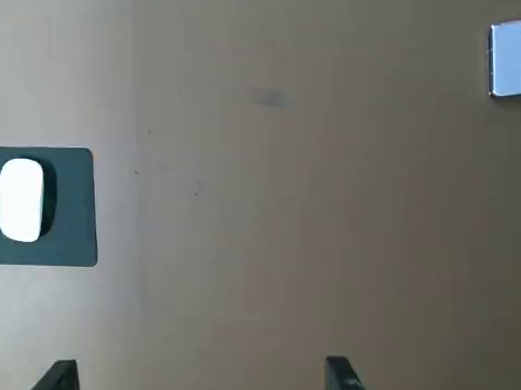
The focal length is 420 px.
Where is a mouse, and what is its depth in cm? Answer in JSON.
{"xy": [22, 177], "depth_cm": 55.1}
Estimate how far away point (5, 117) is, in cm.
55.8
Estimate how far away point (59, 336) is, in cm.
60.1
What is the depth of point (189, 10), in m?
0.526
